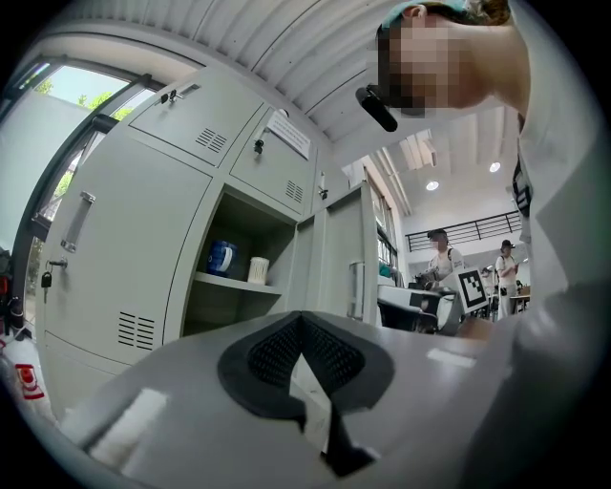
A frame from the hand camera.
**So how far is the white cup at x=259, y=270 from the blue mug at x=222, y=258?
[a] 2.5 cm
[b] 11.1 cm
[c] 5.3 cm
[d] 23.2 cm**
b

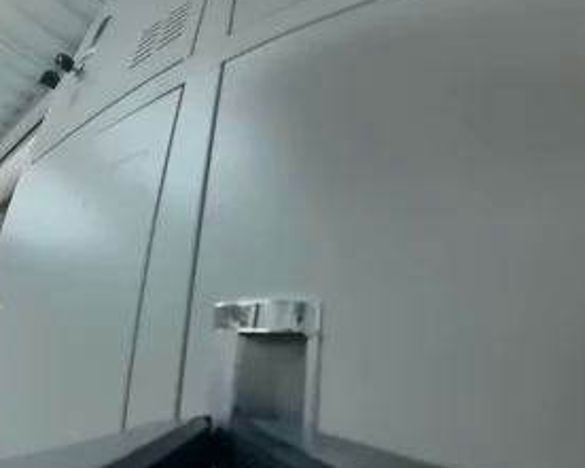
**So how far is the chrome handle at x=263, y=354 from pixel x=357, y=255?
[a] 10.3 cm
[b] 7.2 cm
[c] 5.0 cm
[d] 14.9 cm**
c

